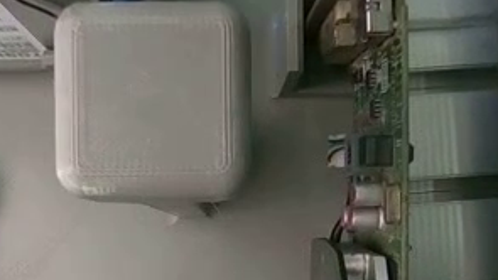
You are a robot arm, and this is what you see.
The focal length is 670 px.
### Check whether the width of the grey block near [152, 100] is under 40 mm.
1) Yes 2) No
1) Yes

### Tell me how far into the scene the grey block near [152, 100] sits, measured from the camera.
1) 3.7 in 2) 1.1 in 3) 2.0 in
1) 3.7 in

